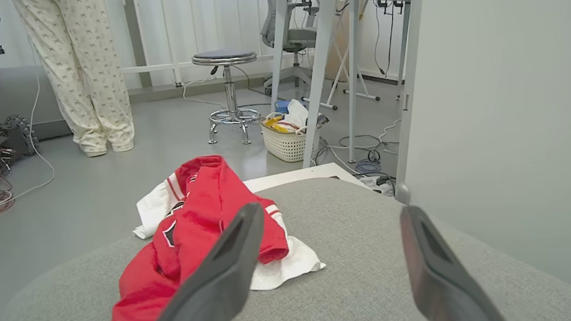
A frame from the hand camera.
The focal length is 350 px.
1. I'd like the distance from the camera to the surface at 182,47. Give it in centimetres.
Estimated at 299.9cm.
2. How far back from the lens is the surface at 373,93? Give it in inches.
It's 107.4in away.
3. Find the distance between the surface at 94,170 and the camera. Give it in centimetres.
Approximately 175.1cm.
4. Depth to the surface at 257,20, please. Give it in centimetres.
Estimated at 318.5cm.
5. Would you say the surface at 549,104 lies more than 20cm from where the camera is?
yes
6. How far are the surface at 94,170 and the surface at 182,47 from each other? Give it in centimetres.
roughly 159.1cm
